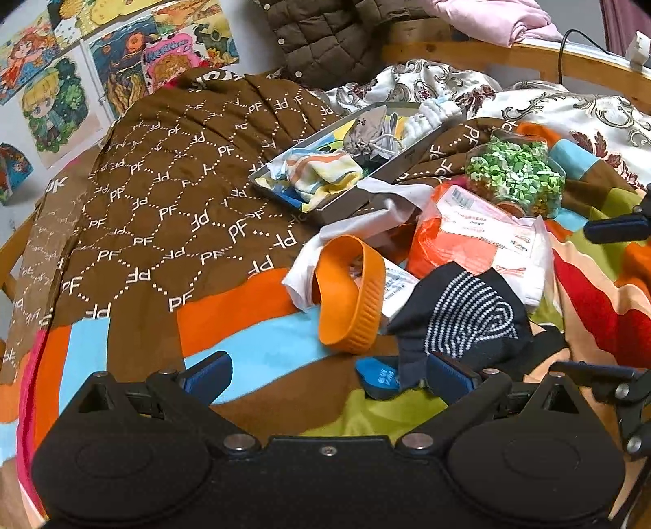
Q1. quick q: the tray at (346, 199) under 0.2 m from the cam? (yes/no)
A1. no

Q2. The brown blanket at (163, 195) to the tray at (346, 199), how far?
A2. about 0.328 m

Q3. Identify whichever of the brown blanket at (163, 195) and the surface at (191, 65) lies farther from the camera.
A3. the surface at (191, 65)

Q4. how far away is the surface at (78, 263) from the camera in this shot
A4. about 0.302 m

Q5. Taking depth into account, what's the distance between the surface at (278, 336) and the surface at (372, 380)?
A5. about 0.099 m

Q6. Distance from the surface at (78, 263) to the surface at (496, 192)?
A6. about 0.549 m

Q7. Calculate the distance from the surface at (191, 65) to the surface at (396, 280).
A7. about 1.130 m

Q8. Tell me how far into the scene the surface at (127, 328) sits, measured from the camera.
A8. about 0.254 m

